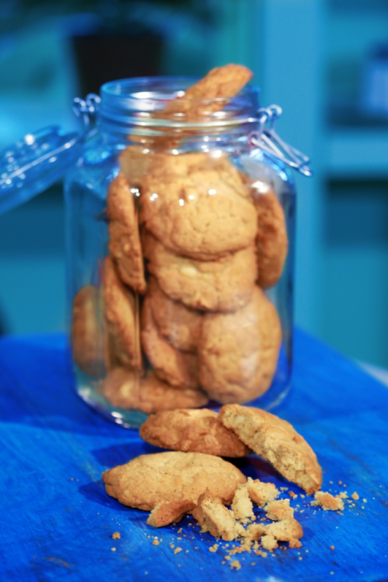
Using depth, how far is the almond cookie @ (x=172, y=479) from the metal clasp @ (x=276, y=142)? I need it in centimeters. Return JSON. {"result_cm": 27.1}
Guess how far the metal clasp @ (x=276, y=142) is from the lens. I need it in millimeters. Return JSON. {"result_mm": 810}
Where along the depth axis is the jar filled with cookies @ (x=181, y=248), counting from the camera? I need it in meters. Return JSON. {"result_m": 0.706}
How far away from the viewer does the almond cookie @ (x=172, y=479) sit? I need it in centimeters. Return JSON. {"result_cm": 65.1}
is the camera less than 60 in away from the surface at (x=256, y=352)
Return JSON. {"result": true}
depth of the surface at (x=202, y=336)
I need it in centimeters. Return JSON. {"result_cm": 72.2}
